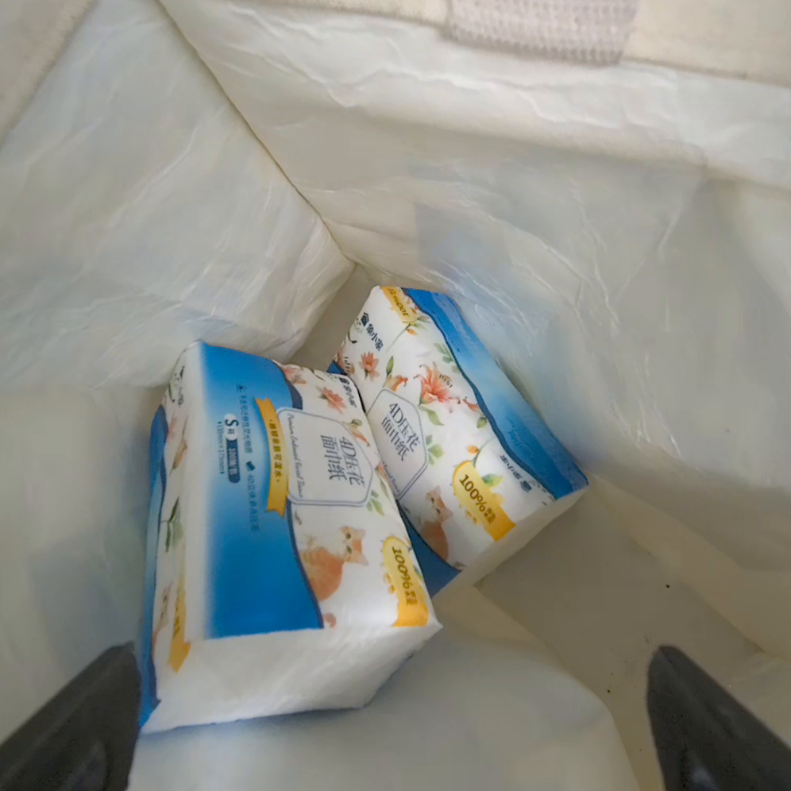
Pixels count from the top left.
breadth of the tissue pack at (287, 607): 9.7 centimeters
the tissue pack at (287, 607) z distance from camera: 17.9 centimeters
